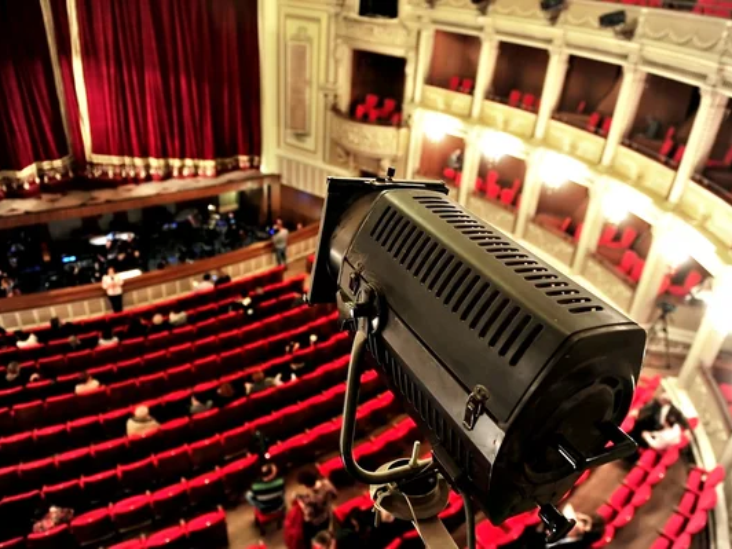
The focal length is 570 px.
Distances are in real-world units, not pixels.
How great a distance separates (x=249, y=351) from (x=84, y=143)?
6700 mm

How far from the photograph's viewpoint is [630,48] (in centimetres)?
891

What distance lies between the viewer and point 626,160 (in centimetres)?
960

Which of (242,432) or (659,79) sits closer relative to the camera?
(242,432)

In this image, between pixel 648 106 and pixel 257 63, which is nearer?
pixel 648 106

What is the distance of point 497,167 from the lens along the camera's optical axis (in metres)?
13.5

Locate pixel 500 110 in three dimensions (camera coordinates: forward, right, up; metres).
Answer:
(11.70, 2.78, 3.40)

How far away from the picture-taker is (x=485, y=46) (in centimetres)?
1137

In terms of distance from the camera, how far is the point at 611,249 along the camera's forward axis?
1101 centimetres

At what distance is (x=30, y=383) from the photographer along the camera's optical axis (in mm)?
7609

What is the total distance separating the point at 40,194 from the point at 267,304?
5597 mm

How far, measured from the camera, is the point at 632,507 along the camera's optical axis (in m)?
6.17

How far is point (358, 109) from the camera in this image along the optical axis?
534 inches

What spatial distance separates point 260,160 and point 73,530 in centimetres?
1077

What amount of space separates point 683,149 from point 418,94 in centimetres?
581

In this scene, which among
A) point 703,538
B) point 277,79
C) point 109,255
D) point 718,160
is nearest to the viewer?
point 703,538

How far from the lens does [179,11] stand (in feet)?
40.5

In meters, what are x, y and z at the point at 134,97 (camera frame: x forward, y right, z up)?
(12.46, -5.06, 3.88)

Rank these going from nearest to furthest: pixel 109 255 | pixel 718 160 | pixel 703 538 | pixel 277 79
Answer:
pixel 703 538 < pixel 718 160 < pixel 109 255 < pixel 277 79

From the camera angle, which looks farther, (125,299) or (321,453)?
(125,299)

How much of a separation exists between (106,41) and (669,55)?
1047cm

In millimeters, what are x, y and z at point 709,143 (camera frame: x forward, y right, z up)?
(8235, 5045, 1921)

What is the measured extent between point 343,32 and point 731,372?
1032 cm
